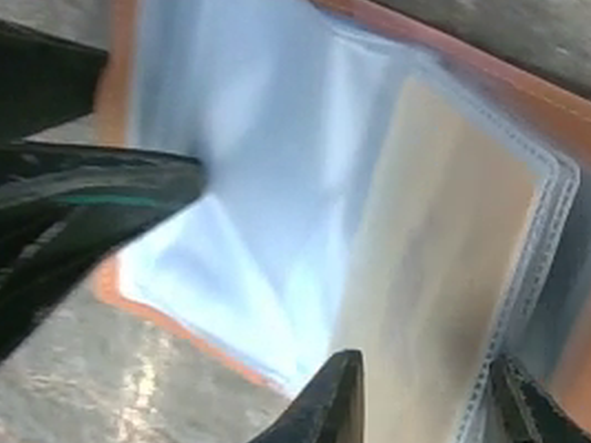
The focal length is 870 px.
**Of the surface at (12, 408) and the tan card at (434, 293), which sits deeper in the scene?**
The surface at (12, 408).

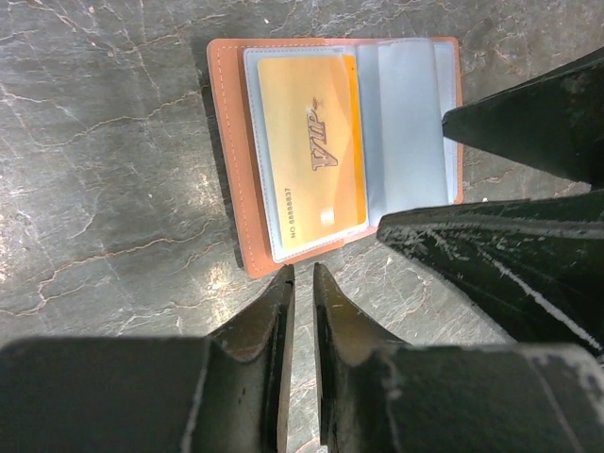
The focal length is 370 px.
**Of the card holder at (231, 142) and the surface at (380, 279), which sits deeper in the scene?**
The surface at (380, 279).

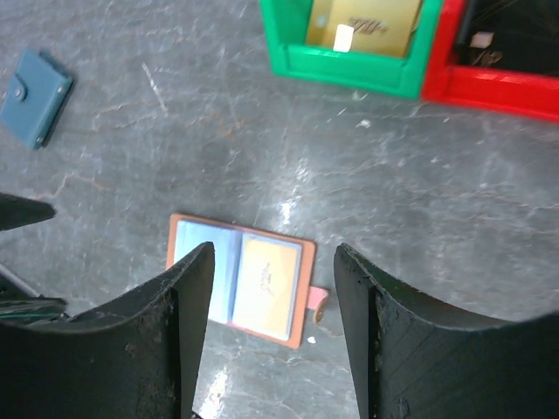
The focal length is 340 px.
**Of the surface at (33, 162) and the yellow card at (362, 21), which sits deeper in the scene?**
The surface at (33, 162).

